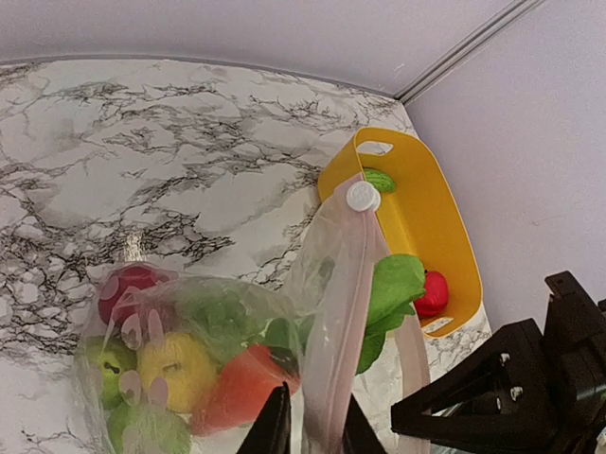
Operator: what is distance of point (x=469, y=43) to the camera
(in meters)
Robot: About 0.618 meters.
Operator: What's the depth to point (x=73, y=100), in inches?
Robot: About 12.9 inches.
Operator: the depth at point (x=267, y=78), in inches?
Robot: About 21.1 inches.
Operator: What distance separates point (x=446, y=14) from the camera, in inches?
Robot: About 20.9 inches.
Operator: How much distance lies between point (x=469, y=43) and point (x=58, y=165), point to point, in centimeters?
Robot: About 85.2 centimeters.
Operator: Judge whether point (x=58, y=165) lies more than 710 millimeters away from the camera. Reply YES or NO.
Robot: NO.
